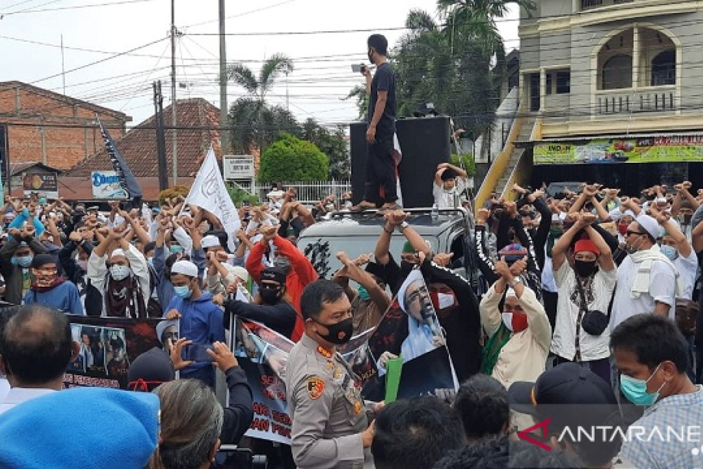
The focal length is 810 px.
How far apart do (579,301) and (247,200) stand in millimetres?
20568

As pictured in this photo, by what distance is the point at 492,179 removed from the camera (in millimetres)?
32438

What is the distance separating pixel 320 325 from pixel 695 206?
27.2 ft

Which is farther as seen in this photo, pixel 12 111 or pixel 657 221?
pixel 12 111

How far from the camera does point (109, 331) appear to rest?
18.1ft

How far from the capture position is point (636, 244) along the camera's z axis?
6.10 meters

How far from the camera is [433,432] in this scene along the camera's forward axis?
2.72 meters

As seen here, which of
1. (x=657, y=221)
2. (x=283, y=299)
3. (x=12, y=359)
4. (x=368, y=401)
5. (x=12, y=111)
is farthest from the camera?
(x=12, y=111)

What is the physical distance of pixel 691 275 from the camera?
6699 millimetres

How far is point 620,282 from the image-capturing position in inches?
239

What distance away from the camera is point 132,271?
7.16 m

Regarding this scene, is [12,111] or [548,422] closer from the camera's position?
[548,422]

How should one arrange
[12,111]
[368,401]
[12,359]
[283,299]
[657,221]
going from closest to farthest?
[12,359], [368,401], [283,299], [657,221], [12,111]

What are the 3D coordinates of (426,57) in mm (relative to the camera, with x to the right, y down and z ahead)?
(3218, -7551, 34656)

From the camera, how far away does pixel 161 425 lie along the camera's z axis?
267 cm

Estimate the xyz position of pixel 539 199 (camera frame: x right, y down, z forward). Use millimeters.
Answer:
(1754, -330, 7551)

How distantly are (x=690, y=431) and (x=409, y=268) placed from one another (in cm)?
297

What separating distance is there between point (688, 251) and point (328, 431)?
427 cm

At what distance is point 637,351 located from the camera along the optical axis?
3.07 metres

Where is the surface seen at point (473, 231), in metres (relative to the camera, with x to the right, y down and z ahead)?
(1.18, -0.03, 7.85)

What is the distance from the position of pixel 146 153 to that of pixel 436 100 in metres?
16.1

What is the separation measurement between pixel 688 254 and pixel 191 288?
3984 mm

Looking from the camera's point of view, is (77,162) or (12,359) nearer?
(12,359)
